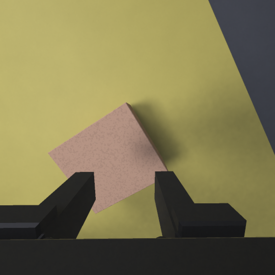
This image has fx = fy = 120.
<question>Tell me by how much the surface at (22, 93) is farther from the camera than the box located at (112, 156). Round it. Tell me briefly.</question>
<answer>About 5 centimetres further away.</answer>
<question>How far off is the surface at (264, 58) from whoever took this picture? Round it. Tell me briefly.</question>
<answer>98 centimetres or so.</answer>
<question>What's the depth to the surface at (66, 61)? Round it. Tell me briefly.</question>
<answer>Around 20 centimetres.</answer>
